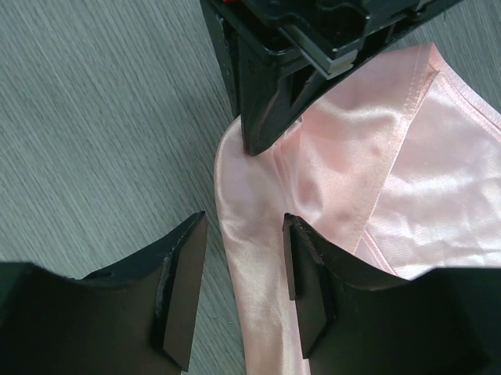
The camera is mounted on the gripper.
[INFO] the napkin at column 313, row 188 approach-axis distance ahead of gripper: 4.4 cm
